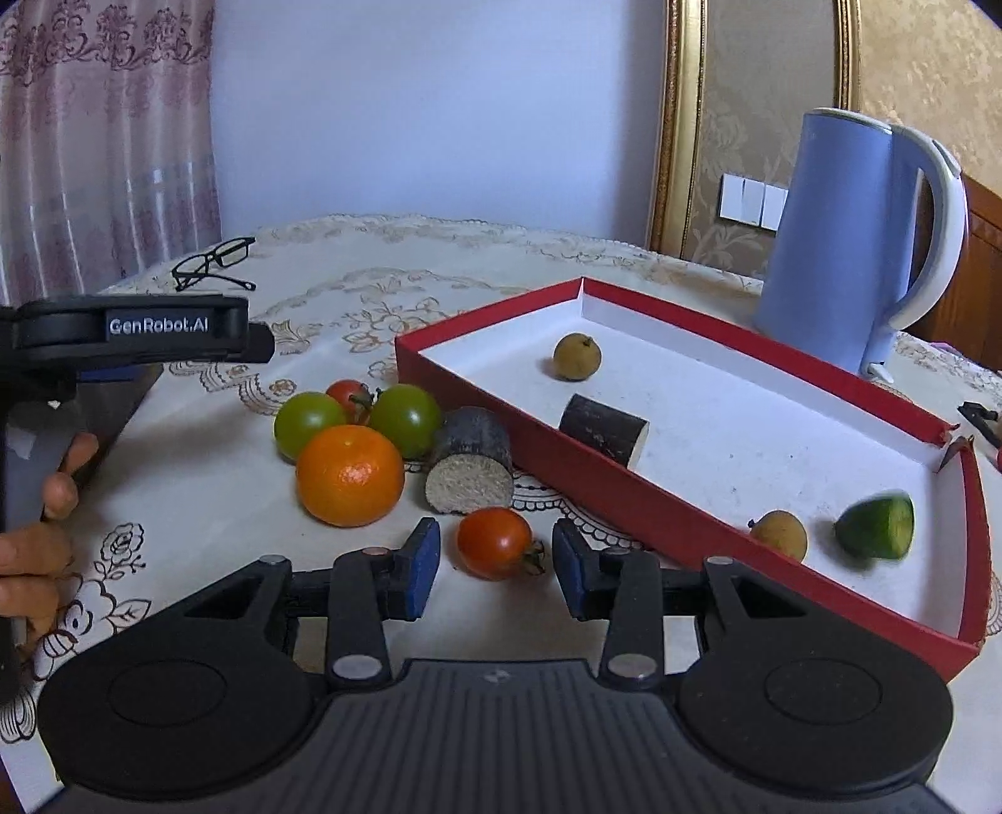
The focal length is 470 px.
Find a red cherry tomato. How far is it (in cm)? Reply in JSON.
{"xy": [495, 542], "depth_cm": 15.5}
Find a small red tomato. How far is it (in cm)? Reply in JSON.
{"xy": [348, 395], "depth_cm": 22.6}
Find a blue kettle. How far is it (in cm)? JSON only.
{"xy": [852, 251], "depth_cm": 28.3}
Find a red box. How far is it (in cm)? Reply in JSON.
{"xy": [689, 520], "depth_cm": 15.2}
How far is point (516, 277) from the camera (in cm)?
47.4
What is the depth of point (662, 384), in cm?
28.6
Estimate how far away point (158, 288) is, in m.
0.478
